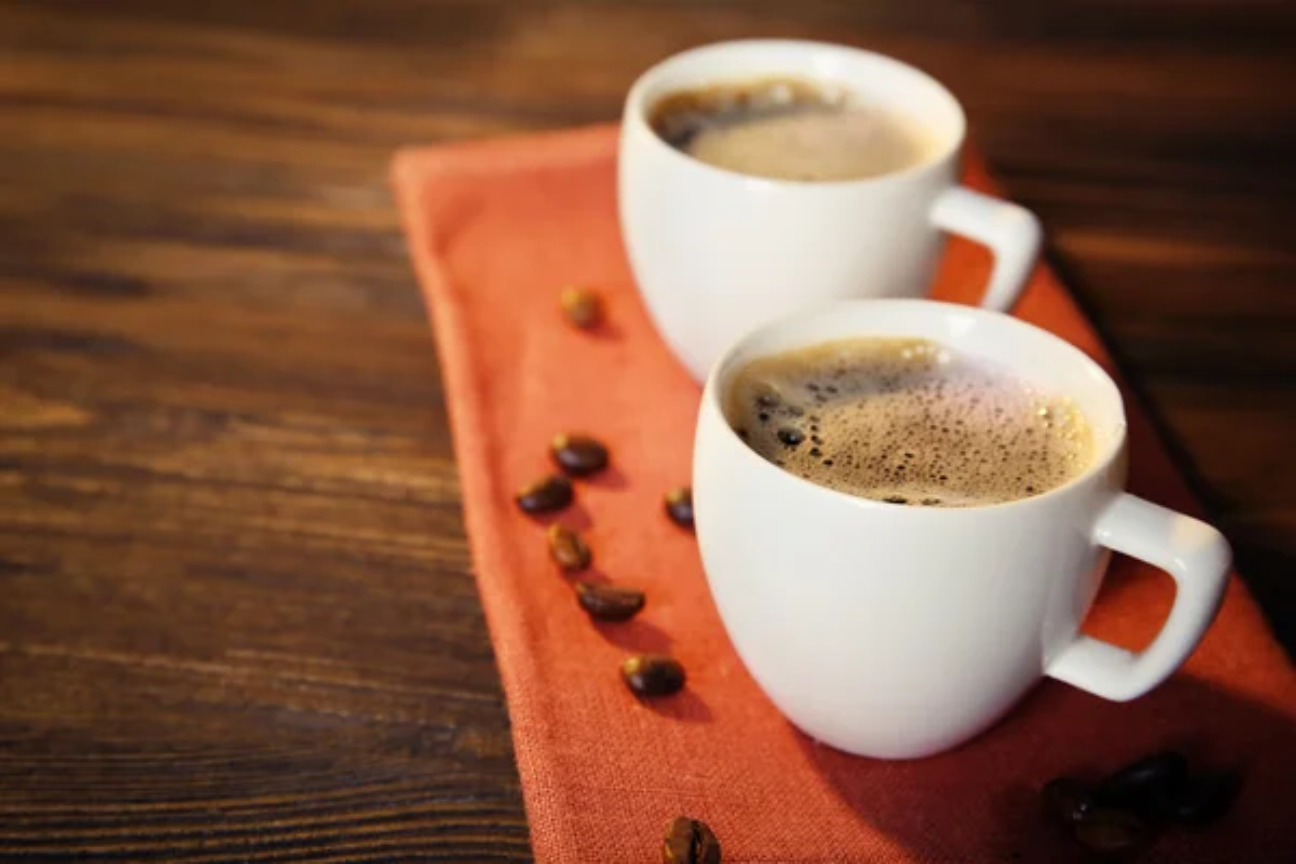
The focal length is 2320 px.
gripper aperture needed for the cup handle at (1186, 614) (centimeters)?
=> 2.1
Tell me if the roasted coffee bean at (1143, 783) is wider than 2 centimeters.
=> No
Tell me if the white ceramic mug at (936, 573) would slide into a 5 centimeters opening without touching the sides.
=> No
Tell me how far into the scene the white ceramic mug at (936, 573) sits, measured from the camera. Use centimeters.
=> 34.3
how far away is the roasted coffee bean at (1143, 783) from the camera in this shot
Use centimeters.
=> 36.6
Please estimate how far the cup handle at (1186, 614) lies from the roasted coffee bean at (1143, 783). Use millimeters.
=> 33
